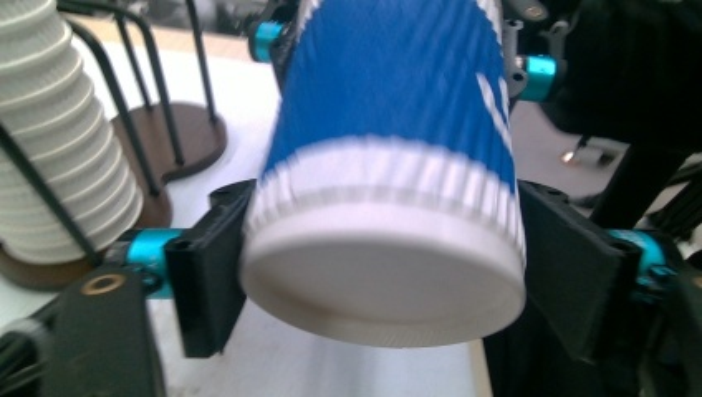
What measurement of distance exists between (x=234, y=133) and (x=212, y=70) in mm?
141

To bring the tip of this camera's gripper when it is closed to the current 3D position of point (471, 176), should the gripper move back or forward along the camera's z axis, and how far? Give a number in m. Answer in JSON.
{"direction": "back", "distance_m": 0.035}

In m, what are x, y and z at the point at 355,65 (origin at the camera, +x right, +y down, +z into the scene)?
(0.001, -0.032, 0.088)

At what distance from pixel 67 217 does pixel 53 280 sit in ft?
0.172

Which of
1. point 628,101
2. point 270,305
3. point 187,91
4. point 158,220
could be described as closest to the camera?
point 270,305

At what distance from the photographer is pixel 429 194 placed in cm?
7.3

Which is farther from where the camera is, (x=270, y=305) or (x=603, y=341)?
(x=270, y=305)

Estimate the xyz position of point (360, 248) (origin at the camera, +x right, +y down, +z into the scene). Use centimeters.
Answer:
(0.2, 1.1, 7.3)

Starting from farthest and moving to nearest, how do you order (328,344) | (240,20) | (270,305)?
(240,20)
(328,344)
(270,305)

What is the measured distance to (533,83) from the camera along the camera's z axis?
119mm

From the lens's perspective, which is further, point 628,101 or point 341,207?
point 628,101

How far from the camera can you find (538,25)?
0.422ft

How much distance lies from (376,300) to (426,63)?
0.197 feet

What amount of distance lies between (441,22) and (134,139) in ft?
0.706

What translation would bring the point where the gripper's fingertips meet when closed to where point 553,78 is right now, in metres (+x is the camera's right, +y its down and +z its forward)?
(0.056, -0.046, 0.005)

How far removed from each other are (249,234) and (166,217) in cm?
21.2

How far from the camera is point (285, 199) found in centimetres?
8.0

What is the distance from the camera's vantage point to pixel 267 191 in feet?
0.281

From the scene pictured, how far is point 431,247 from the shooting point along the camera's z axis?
70mm

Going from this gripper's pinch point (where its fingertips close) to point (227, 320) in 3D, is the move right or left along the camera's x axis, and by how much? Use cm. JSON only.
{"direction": "left", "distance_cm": 3.8}

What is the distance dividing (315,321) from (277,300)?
0.022m

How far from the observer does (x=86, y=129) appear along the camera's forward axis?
0.619 ft

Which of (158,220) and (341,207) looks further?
(158,220)

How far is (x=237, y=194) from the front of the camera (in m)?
0.090

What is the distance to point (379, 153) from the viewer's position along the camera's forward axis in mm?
76

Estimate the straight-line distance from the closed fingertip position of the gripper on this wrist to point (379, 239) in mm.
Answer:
43

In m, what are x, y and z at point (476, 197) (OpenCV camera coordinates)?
(0.027, 0.000, 0.076)
